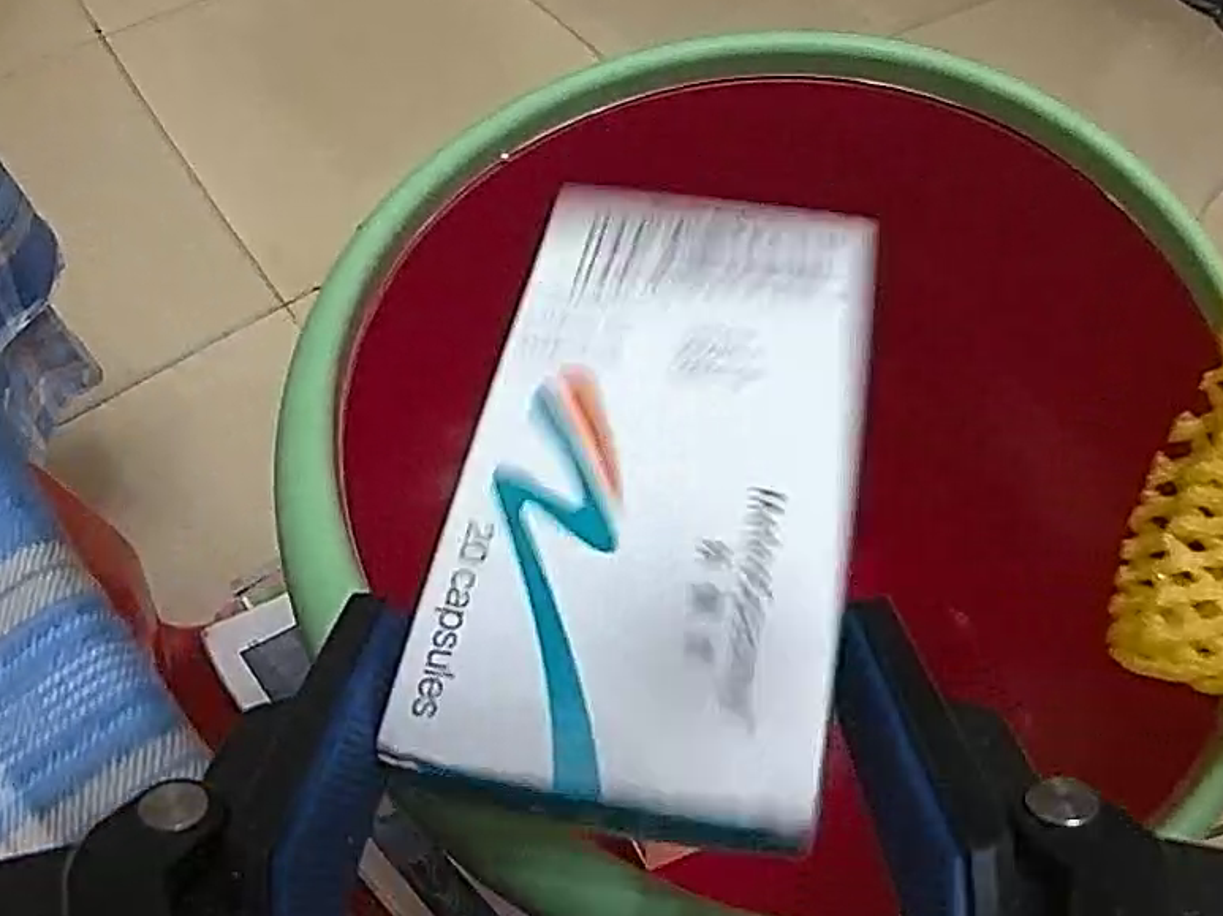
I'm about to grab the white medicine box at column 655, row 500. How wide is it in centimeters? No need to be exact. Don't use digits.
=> Five centimetres
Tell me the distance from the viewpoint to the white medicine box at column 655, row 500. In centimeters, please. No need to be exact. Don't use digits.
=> Eleven centimetres
